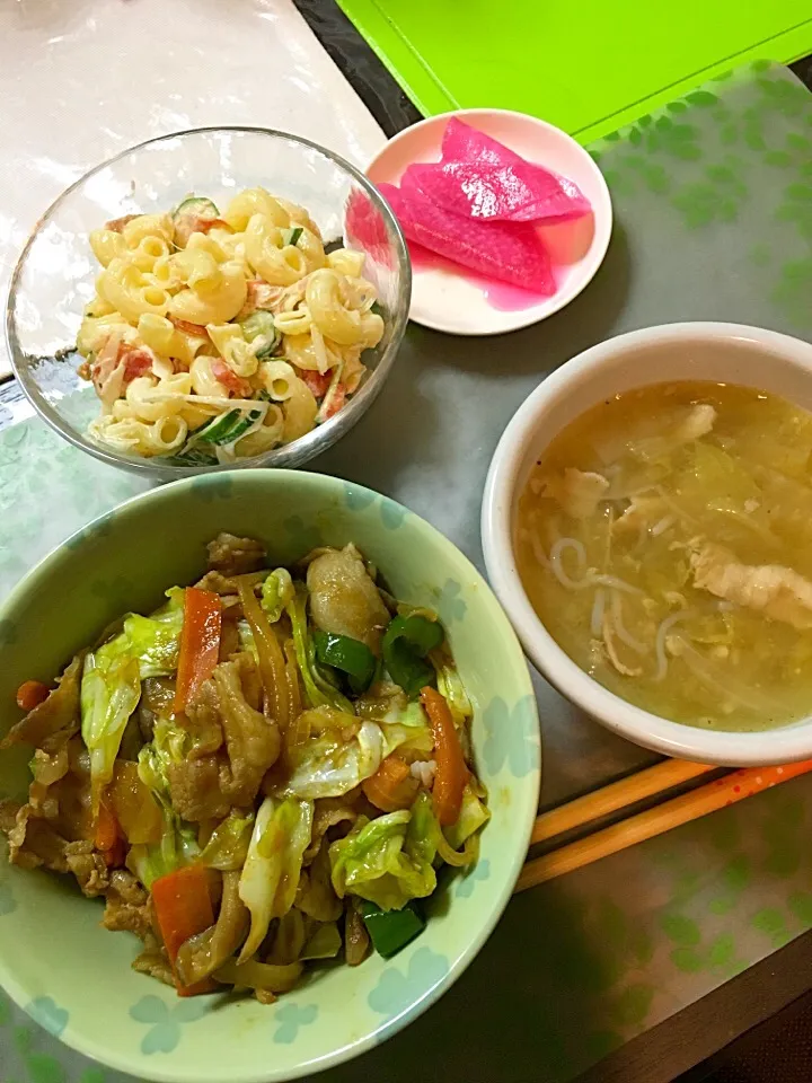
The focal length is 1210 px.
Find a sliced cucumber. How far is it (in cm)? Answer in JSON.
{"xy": [228, 426], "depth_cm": 44.5}
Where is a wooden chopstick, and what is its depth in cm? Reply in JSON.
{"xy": [616, 798], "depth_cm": 41.4}
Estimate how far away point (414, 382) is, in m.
0.506
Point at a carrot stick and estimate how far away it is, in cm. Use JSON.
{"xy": [183, 914], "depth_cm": 35.7}
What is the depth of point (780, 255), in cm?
53.3
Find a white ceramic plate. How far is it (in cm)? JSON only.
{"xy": [563, 240], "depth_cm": 53.0}
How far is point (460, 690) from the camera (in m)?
0.382
